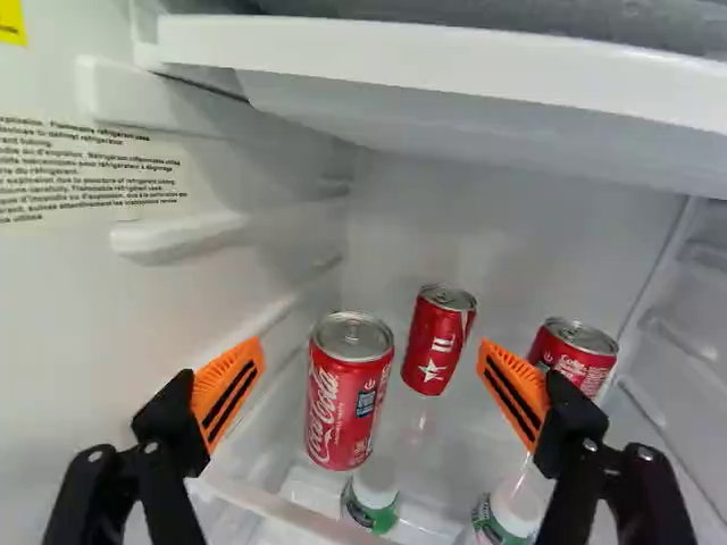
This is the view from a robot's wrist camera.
Comparing point (483, 510) with point (135, 59), the nearer to the camera is point (135, 59).
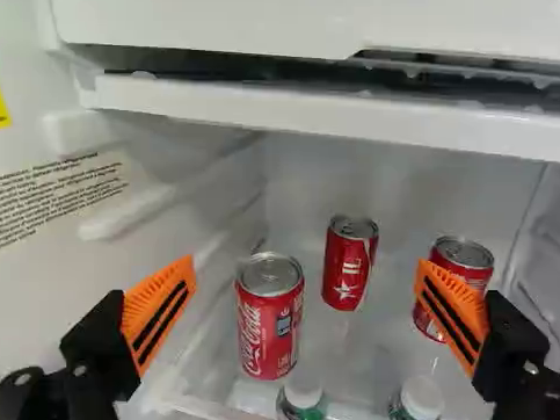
Comparing point (88, 84) with point (466, 202), the nearer to the camera is point (88, 84).
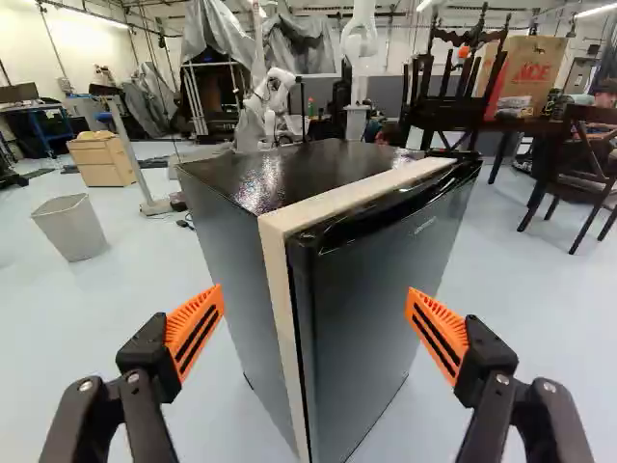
Comparing the fridge @ (241, 279) with point (305, 52), the nearer to the camera is the fridge @ (241, 279).
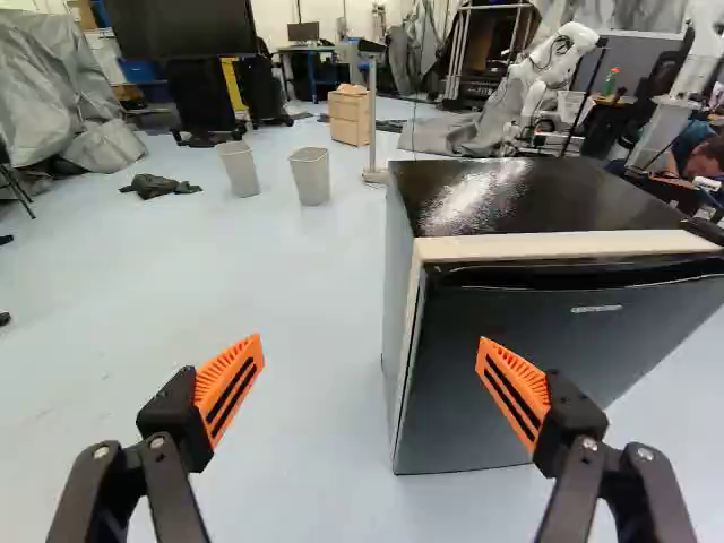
Comparing the fridge @ (553, 352) with the dark cloth @ (160, 183), the nearer to the camera is the fridge.
